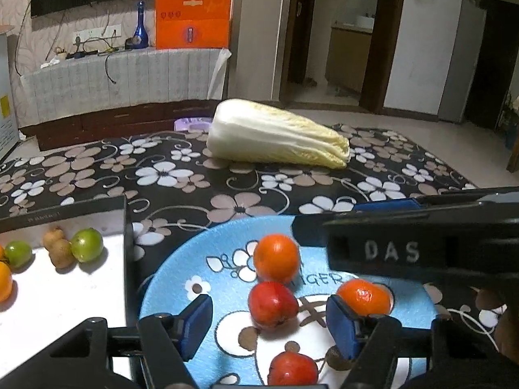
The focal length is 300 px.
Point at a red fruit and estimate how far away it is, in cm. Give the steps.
Pixel: (271, 302)
Edges: (258, 283), (283, 322)
Span in pixels = √((283 - 258)² + (322 - 283)²) = 46 px
True span ≈ 3.2 cm
Depth = focal length · true span / span in pixels = 300 · 3.2 / 46 = 20.9 cm
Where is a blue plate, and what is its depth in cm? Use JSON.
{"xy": [213, 264], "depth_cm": 24.3}
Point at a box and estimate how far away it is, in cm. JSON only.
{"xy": [192, 15], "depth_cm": 128.2}
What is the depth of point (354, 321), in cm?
10.5
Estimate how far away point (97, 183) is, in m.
0.356
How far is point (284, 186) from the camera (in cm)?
38.6
